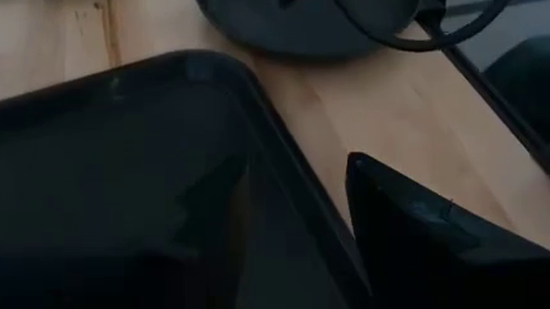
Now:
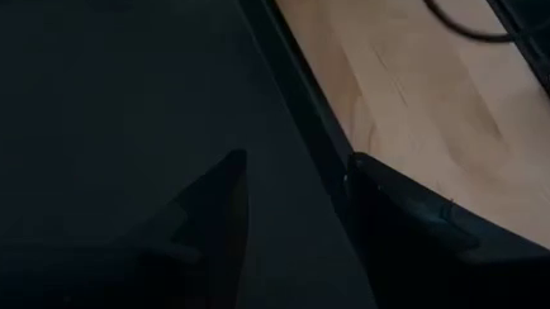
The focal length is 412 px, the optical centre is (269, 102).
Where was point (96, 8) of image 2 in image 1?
[119, 138]
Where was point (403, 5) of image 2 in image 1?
[402, 108]
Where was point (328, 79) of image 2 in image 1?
[339, 188]
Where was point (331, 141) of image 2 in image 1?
[347, 252]
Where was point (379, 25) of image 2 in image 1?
[381, 130]
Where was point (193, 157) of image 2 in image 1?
hidden
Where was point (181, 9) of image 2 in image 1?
[196, 132]
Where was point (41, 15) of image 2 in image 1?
[69, 150]
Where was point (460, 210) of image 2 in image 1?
on the gripper
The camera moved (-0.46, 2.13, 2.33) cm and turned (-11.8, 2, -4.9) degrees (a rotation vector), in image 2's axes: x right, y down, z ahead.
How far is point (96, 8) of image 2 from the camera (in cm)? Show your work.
Same point in image 1: (119, 138)
Lens distortion: small
With the camera's turn undone = (119, 138) rotated by (11.8, -2, 4.9) degrees = (103, 39)
Parallax in y = 39 - 8 = 31 px
Pixels from centre = 39 - 102 = -63 px
Depth = (focal length * move down - pixels from centre * move ahead) / parallax = (412 * 2.13 - (-63) * 2.33) / 31 = (877.56 - (-146.79)) / 31 = 1024.35 / 31 = 33.0 cm
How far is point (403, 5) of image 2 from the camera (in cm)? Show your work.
Same point in image 1: (402, 108)
Lens distortion: small
With the camera's turn undone = (402, 108) rotated by (11.8, -2, 4.9) degrees = (391, 34)
Parallax in y = 34 - 5 = 29 px
Pixels from centre = 34 - 102 = -68 px
Depth = (focal length * move down - pixels from centre * move ahead) / parallax = (412 * 2.13 - (-68) * 2.33) / 29 = (877.56 - (-158.44)) / 29 = 1036 / 29 = 35.7 cm
